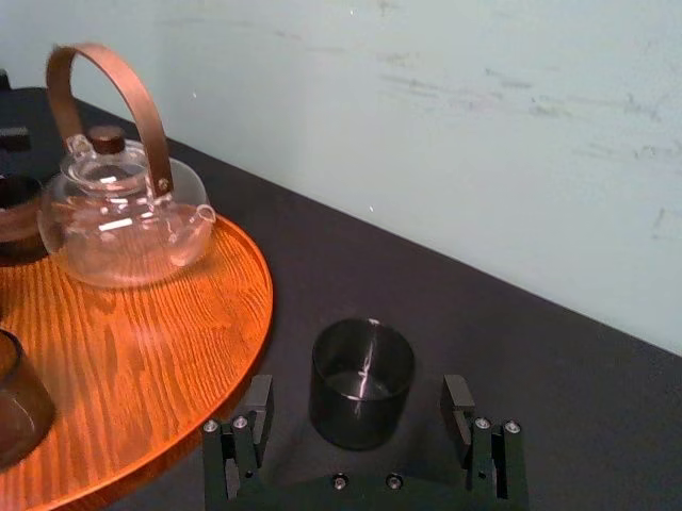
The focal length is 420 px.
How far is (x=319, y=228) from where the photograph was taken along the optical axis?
473mm

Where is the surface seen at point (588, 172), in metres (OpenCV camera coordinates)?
(0.199, -0.072, 0.338)

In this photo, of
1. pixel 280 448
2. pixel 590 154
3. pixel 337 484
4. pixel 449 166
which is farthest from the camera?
pixel 449 166

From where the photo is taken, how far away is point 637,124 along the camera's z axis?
0.30m

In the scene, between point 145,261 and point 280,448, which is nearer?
point 280,448

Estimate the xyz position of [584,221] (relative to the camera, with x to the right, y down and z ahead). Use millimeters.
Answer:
(208, -34, 359)

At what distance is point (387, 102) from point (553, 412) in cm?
30.7

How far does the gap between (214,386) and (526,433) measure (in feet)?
0.73

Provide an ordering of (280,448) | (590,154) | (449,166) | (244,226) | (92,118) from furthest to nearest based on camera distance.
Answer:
(92,118) → (244,226) → (449,166) → (590,154) → (280,448)

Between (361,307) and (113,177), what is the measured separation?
23.3 cm

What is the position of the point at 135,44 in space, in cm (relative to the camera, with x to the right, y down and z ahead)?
(-28.9, -30.3, 57.8)

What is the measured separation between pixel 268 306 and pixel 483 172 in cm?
23.1

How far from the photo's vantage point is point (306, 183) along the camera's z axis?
1.708 ft

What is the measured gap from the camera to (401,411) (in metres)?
0.26

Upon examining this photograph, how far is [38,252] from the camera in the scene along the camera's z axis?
0.38 meters

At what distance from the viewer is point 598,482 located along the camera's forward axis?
26.7 centimetres

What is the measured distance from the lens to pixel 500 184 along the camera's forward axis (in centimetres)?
38.5

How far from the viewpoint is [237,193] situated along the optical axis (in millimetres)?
522

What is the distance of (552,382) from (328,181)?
314 millimetres

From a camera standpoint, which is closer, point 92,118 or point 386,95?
point 386,95

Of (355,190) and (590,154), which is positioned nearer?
(590,154)

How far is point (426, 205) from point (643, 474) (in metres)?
0.28

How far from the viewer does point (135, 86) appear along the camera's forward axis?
0.957 feet
